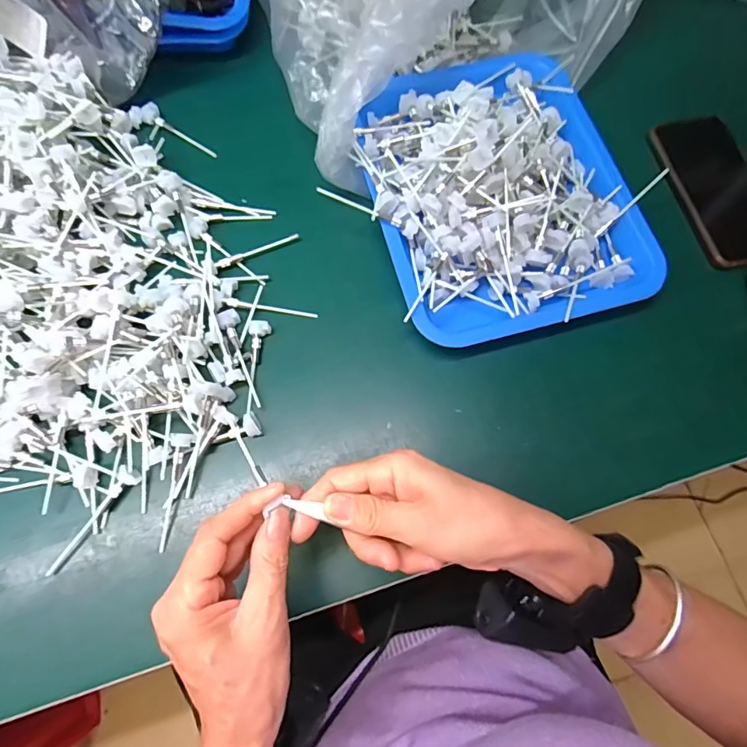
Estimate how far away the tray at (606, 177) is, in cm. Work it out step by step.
Endpoints: (472, 62), (543, 328)
Real size ≈ 24.2 cm
Size in pixels = √((543 − 472)² + (328 − 62)²) = 275 px
Focal length ≈ 460 px
Depth = focal length × real size / size in pixels = 460 × 24.2 / 275 = 40.5 cm
